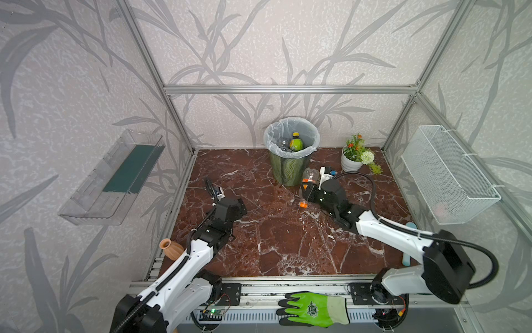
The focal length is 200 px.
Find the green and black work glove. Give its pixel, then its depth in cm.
(307, 308), 70.8 cm
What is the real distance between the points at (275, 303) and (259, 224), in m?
0.312
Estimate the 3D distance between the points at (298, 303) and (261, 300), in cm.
13.1
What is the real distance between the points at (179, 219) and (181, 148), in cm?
43.8
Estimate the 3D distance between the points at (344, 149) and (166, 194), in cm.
93.8
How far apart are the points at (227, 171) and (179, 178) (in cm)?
28.3
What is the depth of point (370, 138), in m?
1.225
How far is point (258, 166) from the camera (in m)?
1.153
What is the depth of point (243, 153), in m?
1.216
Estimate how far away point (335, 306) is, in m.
0.719
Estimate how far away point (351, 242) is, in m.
0.878
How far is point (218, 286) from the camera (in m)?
0.664
